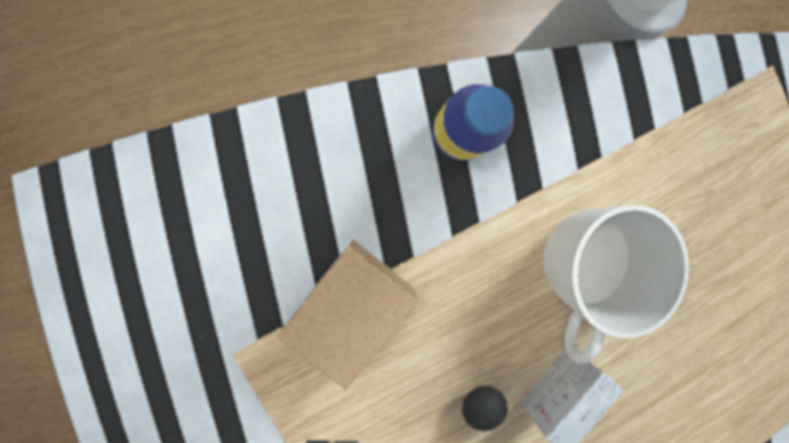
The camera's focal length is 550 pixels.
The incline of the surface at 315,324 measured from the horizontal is 0 degrees.
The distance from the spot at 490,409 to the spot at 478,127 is 0.228 m.
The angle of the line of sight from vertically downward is 3 degrees.
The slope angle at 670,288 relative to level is 87 degrees.
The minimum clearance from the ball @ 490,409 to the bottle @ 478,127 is 0.188 m.
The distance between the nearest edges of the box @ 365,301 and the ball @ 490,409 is 0.092 m.
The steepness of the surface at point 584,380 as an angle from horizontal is 89 degrees.
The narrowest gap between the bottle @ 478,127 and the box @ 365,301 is 0.102 m.
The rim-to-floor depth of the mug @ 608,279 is 0.089 m.
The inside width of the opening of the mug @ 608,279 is 0.090 m.
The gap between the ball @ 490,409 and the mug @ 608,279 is 0.064 m.
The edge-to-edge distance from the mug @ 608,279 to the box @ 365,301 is 0.108 m.
